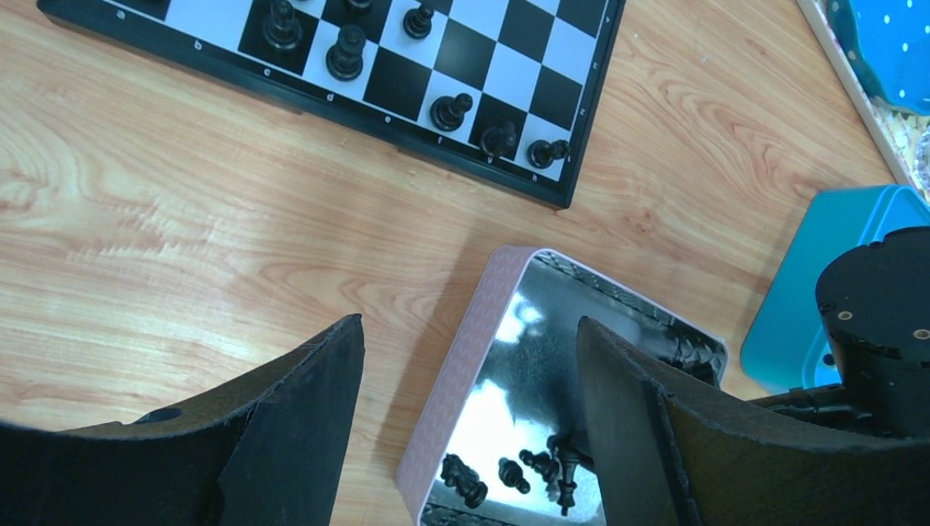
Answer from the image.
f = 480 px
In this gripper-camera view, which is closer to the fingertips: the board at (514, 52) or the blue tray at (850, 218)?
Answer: the board
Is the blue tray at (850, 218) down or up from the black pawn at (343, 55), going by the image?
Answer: down
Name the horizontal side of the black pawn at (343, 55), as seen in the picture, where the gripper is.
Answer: right
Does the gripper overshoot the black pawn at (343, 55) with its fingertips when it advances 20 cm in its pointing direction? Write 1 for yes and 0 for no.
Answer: 1
